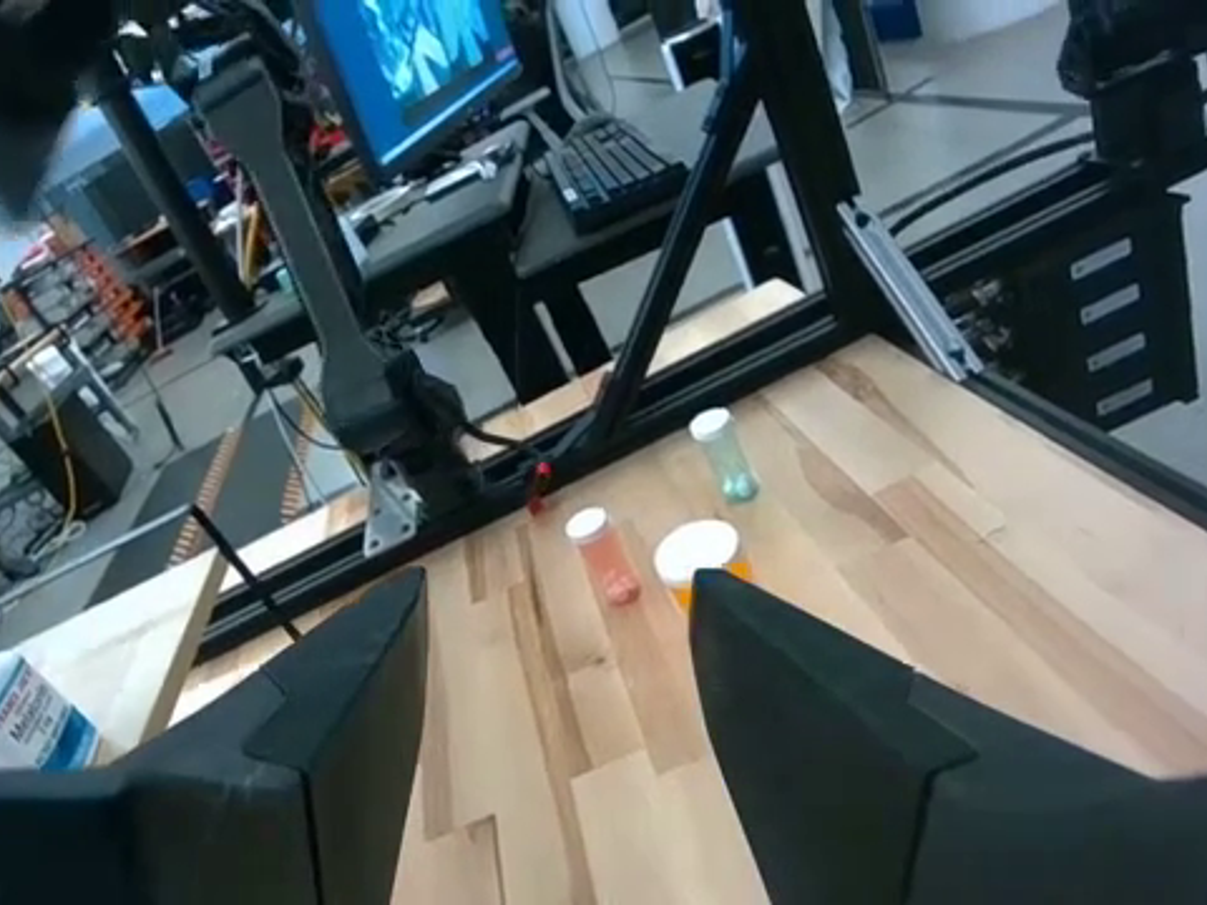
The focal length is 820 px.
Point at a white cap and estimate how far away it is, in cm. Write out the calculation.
Position in the image: (700, 544)
Edge pixels: (660, 572), (733, 528)
Size in the image = √((733 - 660)² + (572 - 528)²) = 85 px
Real size ≈ 4.4 cm
Depth = focal length · real size / size in the image = 820 · 4.4 / 85 = 42.4 cm
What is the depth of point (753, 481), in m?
0.539
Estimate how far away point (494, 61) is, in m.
1.290
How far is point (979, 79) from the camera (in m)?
3.294
